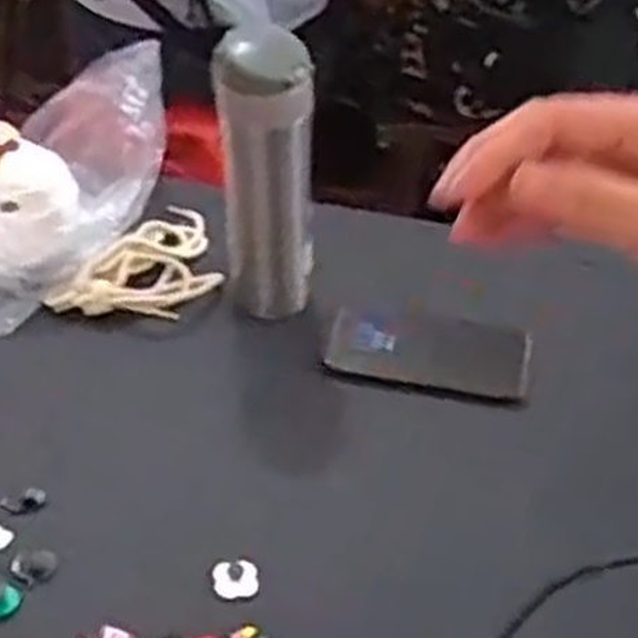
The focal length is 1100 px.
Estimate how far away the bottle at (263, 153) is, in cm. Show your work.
Endpoints: (263, 22), (263, 319)
Actual size ~ 22.3 cm
Size in pixels = 319 - 22 = 297 px
Distance = focal length * actual size / size in pixels = 1100 * 22.3 / 297 = 82.6 cm
